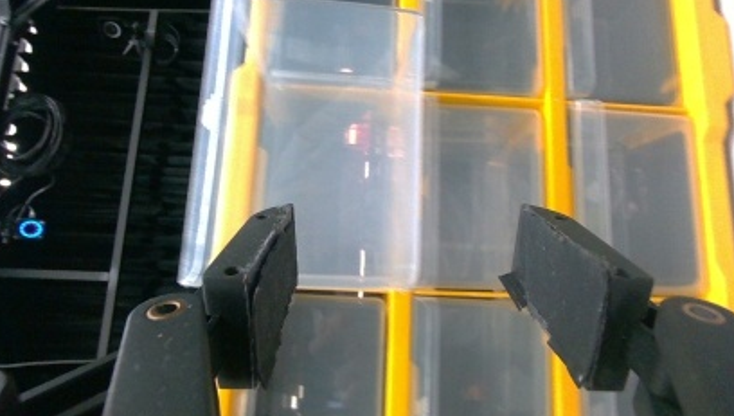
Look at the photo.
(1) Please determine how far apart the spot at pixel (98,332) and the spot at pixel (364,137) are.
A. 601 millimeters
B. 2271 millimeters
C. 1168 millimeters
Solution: B.
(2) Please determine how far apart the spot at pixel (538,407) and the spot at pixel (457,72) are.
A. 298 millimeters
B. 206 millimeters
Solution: B.
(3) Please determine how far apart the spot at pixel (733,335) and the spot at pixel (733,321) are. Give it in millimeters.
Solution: 5 millimeters
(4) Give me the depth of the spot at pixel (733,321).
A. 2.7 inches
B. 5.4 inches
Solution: A.
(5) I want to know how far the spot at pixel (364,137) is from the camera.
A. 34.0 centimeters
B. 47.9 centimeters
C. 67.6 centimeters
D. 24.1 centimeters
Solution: D.
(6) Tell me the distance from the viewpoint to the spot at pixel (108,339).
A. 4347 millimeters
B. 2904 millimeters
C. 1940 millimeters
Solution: C.
